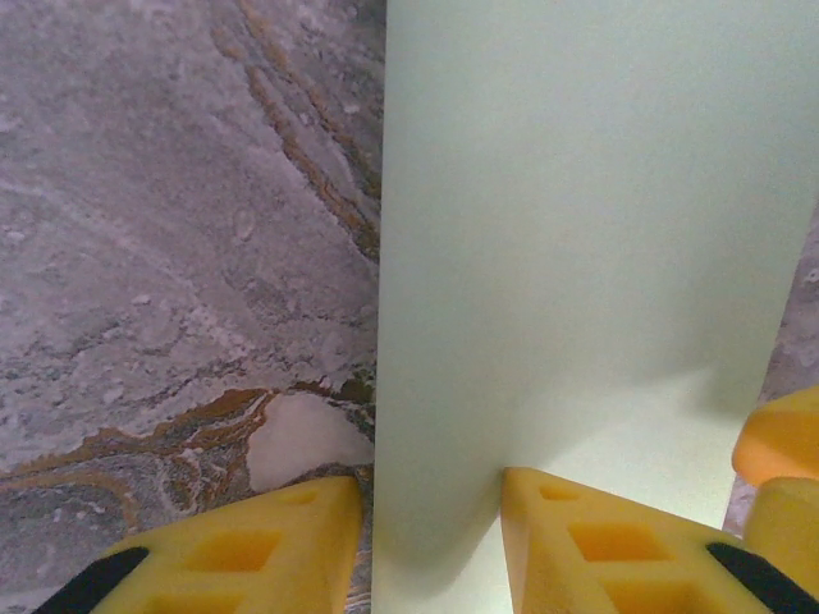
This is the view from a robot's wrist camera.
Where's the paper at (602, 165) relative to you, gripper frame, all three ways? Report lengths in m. right by 0.029 meters, up by 0.058 meters, forward by 0.014 meters
